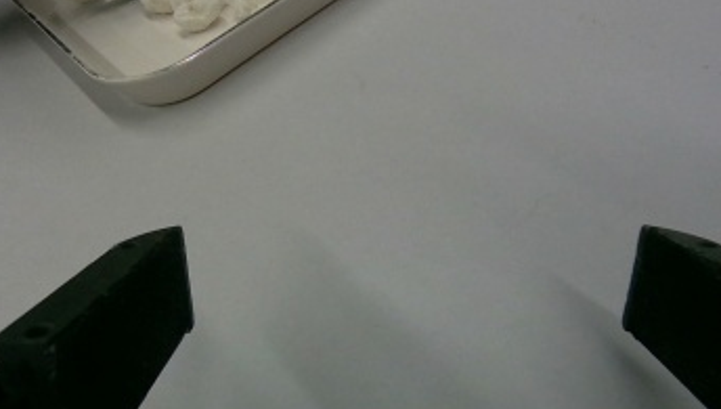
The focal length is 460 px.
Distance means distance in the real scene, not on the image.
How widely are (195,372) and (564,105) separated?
0.13 meters

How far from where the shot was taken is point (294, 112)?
16.4 cm

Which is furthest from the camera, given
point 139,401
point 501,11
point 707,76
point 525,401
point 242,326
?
point 501,11

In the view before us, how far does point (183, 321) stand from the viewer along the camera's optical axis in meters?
0.09

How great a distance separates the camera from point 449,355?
0.10 m

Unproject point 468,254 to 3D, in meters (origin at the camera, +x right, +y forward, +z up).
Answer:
(0.028, 0.120, -0.013)

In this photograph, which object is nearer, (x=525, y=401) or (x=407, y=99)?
(x=525, y=401)

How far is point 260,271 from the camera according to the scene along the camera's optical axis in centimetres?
12.6

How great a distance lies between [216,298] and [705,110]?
15.4 centimetres

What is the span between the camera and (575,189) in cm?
12.7

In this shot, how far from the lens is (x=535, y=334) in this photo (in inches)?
4.12

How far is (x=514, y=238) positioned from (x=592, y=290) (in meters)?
0.02

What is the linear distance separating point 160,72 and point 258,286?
0.293 ft

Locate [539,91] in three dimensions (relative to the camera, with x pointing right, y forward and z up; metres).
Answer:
(0.060, 0.152, 0.038)

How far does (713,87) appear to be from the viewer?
0.14 m

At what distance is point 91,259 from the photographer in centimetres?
13.8

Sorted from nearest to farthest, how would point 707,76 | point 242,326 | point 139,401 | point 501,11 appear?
point 139,401 → point 242,326 → point 707,76 → point 501,11

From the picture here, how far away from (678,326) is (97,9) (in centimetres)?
27.1

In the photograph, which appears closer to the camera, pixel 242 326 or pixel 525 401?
pixel 525 401

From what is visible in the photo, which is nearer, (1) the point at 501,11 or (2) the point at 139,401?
(2) the point at 139,401

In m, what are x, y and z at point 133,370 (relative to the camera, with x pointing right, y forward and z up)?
(-0.035, 0.070, -0.026)

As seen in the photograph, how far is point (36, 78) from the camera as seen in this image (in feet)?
0.67

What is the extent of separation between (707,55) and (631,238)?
8.2 cm
